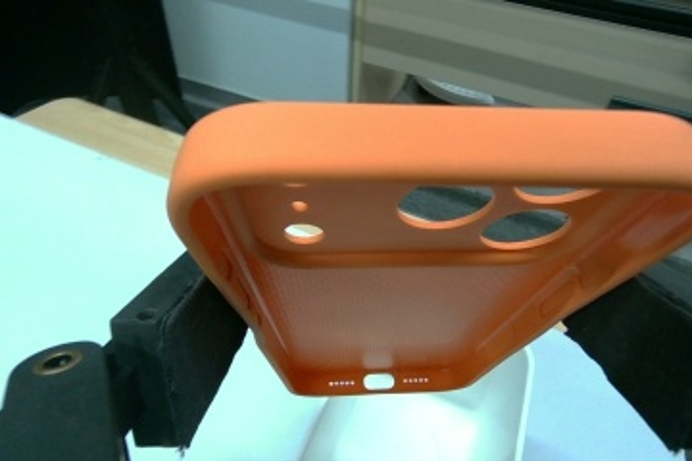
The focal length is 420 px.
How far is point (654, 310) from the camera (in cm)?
7.2
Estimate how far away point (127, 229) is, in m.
0.40
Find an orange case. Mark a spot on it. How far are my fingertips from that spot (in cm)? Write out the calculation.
Where the fingertips would meet: pixel (401, 254), depth: about 11.2 cm
Orange case: pixel (387, 302), depth: about 9.4 cm
Forward = object depth - fingertip depth = 9.4 - 11.2 = -1.8 cm
Right of the fingertips: about -0.5 cm
Down from the fingertips: about 1.0 cm
Straight-line distance = sqrt(forward^2 + right^2 + down^2) = sqrt((-1.8)^2 + (-0.5)^2 + 1.0^2) = 2.1 cm
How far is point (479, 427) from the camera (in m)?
0.28
